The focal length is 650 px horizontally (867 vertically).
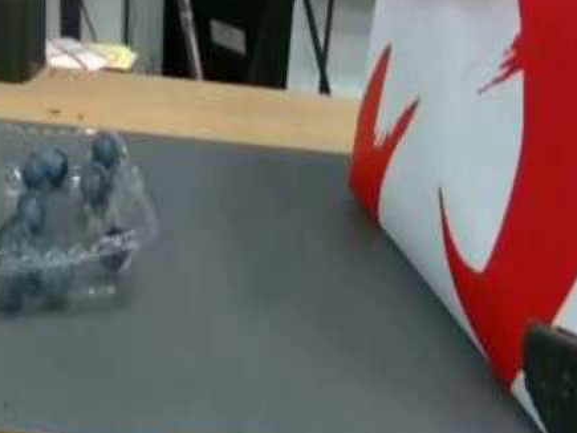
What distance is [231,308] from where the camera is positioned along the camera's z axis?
357 millimetres

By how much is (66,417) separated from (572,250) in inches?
8.48

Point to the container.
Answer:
(69, 213)

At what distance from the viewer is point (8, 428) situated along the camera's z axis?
0.246 metres

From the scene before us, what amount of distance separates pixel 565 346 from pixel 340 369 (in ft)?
0.700

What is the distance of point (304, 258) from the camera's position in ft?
1.397

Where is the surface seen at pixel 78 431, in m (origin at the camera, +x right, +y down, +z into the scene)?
(-0.087, 0.067, 0.252)

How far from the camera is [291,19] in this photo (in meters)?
2.354

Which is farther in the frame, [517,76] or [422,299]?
[422,299]

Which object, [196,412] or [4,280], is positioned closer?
[196,412]

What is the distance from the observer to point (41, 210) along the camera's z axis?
398 mm

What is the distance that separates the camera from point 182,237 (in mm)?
429

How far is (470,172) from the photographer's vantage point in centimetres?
34.6

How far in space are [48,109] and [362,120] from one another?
0.338 m

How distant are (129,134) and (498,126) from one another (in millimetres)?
381

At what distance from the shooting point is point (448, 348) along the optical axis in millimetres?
353

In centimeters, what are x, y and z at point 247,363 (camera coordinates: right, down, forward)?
(-2.1, 5.5, 31.3)

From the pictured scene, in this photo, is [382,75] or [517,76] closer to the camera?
[517,76]
